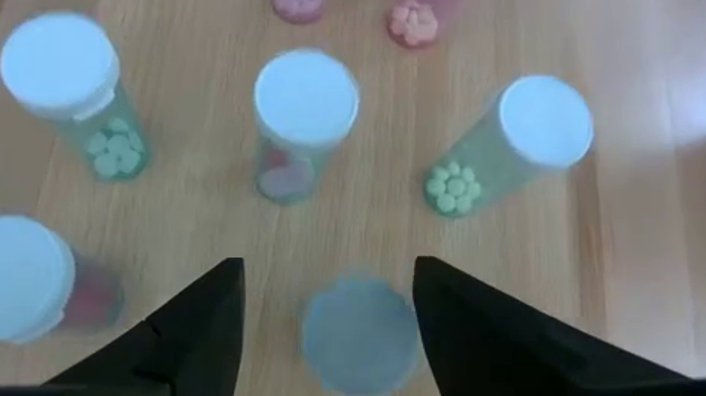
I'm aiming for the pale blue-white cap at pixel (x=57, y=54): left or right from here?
left
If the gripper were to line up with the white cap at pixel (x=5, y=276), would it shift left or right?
left
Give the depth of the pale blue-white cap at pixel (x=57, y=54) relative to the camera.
about 12 cm
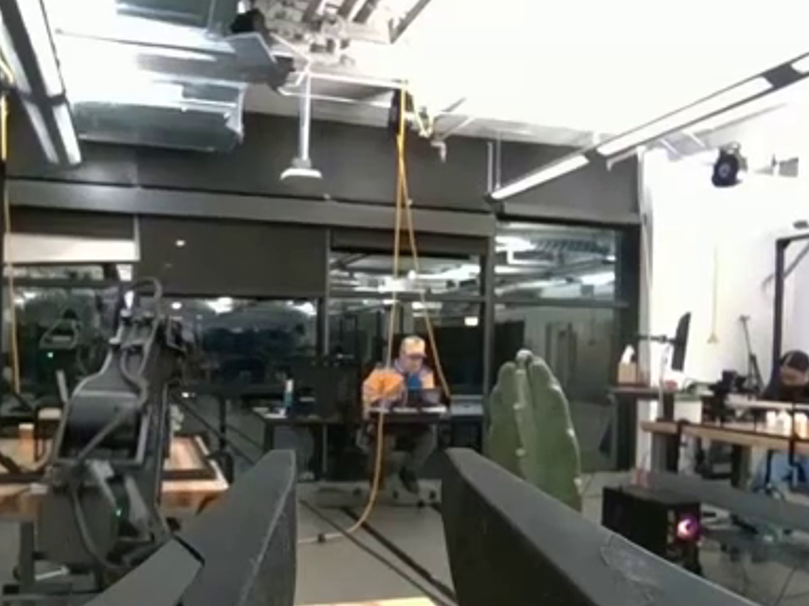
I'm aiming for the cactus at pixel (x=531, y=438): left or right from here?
right
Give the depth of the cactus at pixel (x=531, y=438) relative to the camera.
about 48 cm
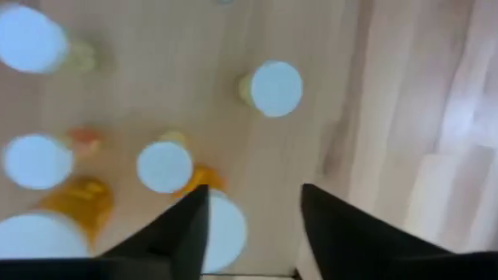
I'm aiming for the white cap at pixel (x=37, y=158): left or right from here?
left
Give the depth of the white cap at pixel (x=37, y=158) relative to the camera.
about 13 cm
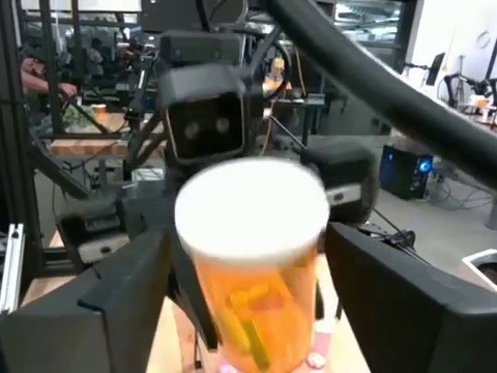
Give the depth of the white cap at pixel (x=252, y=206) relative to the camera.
about 10 cm
